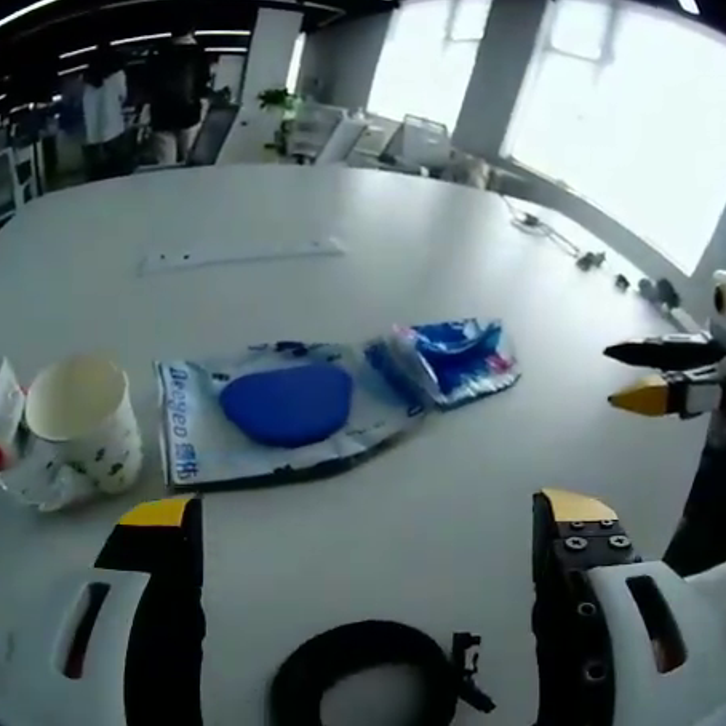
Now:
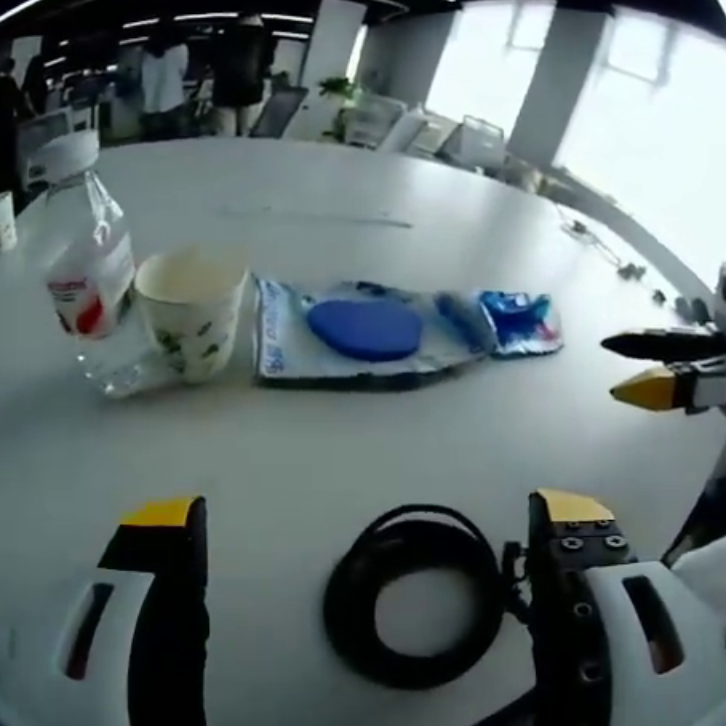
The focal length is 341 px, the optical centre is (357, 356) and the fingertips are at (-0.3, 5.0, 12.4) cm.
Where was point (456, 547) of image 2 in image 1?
[399, 646]
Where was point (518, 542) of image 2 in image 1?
[468, 632]
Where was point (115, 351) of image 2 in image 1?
[30, 475]
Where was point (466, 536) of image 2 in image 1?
[409, 634]
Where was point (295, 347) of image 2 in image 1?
[207, 442]
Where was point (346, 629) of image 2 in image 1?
out of view
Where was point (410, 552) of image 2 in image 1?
[352, 655]
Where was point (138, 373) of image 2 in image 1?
[64, 484]
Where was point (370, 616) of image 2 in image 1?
[316, 719]
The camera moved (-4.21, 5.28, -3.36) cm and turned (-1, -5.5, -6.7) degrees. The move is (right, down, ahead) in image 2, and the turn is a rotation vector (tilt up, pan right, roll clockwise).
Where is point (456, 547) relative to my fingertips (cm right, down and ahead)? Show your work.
Match in image 1: (399, 646)
Lens distortion: too large to triangulate
Depth ≈ 17.8 cm
Right of the camera ≈ 6.1 cm
Down from the camera ≈ 11.7 cm
Offset = (right, down, depth) - fingertips = (6.1, 11.7, 17.8) - (-0.3, 5.0, 12.4) = (6.4, 6.7, 5.4) cm
Would the fingertips close on that exact spot? no
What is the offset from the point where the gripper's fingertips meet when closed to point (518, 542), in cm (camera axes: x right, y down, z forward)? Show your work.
Match in image 1: (468, 632)
Lens distortion: too large to triangulate
Depth ≈ 17.9 cm
Right of the camera ≈ 10.5 cm
Down from the camera ≈ 12.1 cm
Offset = (right, down, depth) - fingertips = (10.5, 12.1, 17.9) - (-0.3, 5.0, 12.4) = (10.8, 7.1, 5.5) cm
Would the fingertips close on that exact spot? no
